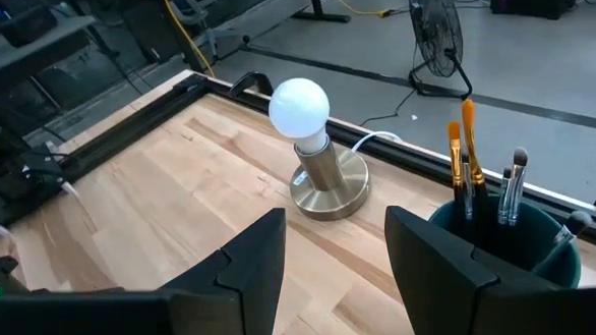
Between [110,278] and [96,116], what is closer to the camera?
[110,278]

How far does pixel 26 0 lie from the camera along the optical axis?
3.116 feet

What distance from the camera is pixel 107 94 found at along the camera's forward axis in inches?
125.48

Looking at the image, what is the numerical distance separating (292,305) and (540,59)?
217.6 cm

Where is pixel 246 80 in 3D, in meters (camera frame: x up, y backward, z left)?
(0.162, -0.619, 0.095)

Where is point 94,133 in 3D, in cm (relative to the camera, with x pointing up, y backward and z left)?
(7.0, -69.7, 42.5)

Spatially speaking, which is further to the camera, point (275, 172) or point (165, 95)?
point (165, 95)

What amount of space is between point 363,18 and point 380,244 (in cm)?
292.5

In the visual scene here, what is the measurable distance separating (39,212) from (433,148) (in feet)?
4.82

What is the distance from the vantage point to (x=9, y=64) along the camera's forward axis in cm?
83.7

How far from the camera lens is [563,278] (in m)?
0.17

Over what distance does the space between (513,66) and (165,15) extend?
7.121 ft

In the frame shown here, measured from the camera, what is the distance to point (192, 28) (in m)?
3.05

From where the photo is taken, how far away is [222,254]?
0.07 metres

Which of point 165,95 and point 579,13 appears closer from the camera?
point 165,95

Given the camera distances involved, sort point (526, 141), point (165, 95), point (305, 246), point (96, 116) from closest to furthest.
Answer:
point (305, 246), point (165, 95), point (526, 141), point (96, 116)

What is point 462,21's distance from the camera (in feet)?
7.75

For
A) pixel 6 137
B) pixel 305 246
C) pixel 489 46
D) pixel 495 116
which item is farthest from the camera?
pixel 489 46

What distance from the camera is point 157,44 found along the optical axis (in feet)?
10.62

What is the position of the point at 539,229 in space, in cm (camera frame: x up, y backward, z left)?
(-3.9, -19.8, -15.1)

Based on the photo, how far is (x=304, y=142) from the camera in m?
0.33

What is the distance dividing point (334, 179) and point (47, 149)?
609 millimetres

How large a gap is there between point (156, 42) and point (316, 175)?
3411 millimetres
